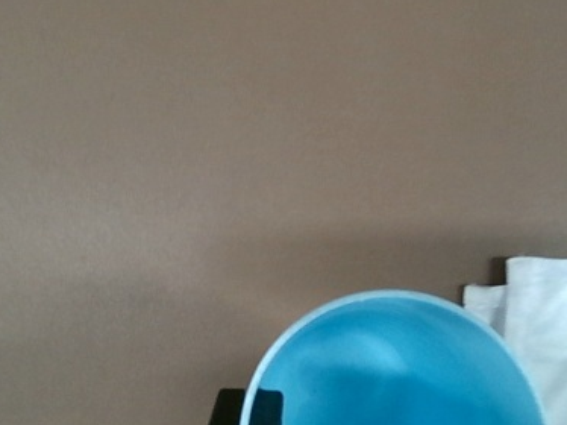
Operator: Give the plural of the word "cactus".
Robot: Cacti or cactuses
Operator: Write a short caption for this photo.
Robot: Blue container on a brown surface
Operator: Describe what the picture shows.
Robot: A round, light blue container is partly in view at the bottom of a plain brown surface, with white cloth-like material to its right and a small black object at its left rim.
Operator: Checking: how far is the cup at [416, 418] from my camera right now? Tell me briefly.
Robot: Somewhere near 19.5 centimeters.
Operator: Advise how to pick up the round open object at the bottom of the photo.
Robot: Grip it gently by the rim or side and keep it upright in case there is something inside.
